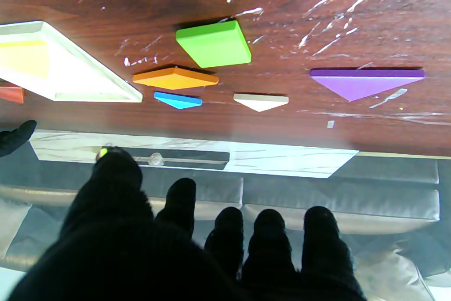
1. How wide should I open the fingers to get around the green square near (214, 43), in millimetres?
Best guess: 49 millimetres.
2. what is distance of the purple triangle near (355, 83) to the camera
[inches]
Its depth is about 9.3 inches.
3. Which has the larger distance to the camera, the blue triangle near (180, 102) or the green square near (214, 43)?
the blue triangle
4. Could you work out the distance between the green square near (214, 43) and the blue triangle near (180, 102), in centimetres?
About 15.0 centimetres, straight-line.
